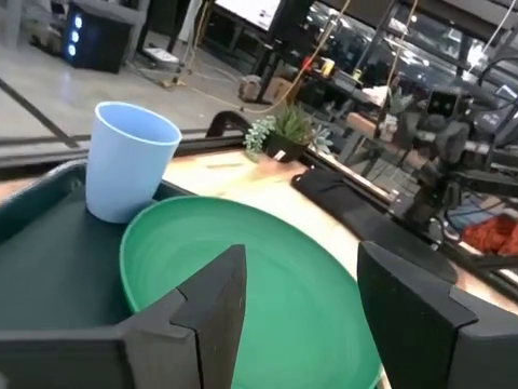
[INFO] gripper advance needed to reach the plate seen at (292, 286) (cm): 23.0
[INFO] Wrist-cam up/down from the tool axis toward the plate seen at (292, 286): down
